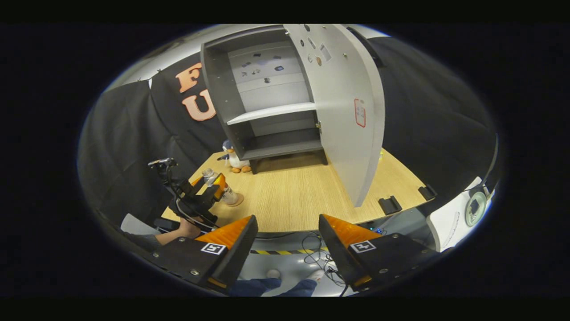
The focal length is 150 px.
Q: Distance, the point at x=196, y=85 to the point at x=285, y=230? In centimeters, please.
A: roughly 75.9 centimeters
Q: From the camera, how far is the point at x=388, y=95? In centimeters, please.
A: roughly 59.0 centimeters
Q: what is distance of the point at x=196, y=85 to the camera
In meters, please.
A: roughly 0.474 meters
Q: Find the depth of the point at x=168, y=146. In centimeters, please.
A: roughly 66.3 centimeters
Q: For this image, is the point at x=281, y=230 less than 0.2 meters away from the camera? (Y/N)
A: N
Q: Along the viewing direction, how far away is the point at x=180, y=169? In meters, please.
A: roughly 0.761 meters
